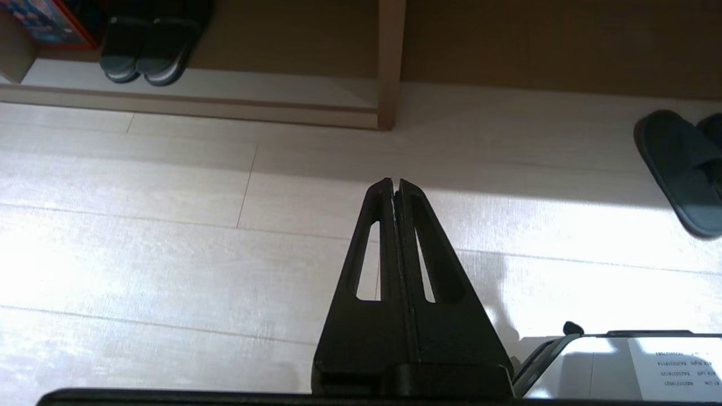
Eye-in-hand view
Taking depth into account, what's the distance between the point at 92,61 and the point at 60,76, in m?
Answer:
It's about 0.073 metres.
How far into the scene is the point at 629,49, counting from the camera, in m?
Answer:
Roughly 0.848 metres from the viewpoint.
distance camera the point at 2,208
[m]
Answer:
I'd estimate 0.762 metres.
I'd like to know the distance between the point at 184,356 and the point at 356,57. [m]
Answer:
0.672 metres or so.
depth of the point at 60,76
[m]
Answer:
The point at 60,76 sits about 0.792 metres away.
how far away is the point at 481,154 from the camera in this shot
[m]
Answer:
The camera is 0.768 metres from the point at 481,154.
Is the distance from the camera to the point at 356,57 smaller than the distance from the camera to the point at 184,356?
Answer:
No.
